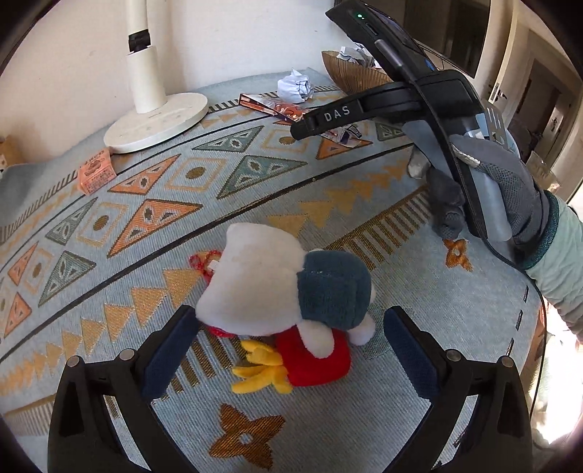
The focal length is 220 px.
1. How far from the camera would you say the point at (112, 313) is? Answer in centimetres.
10.7 centimetres
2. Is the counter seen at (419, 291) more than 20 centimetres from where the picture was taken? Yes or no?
no
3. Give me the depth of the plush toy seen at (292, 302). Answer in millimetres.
91 millimetres
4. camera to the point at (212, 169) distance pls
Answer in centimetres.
18.4 centimetres
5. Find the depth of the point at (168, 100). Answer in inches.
10.0 inches
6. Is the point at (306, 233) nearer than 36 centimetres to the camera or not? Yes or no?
yes
